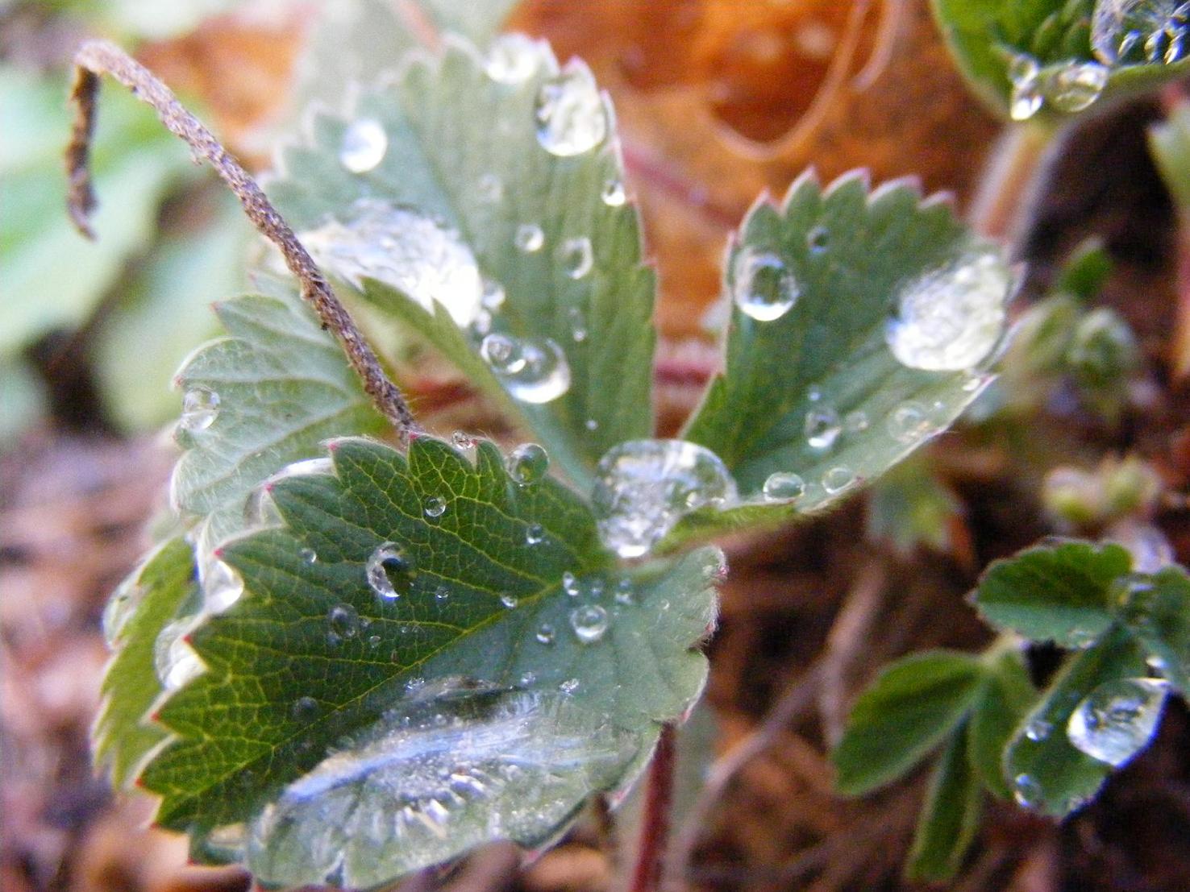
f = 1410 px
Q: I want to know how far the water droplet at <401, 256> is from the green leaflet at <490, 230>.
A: 0.5 centimeters
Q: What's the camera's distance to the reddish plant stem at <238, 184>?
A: 6.2 centimeters
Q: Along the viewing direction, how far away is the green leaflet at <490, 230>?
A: 7.3 centimeters
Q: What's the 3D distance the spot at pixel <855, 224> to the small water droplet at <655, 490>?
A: 1.7 centimeters
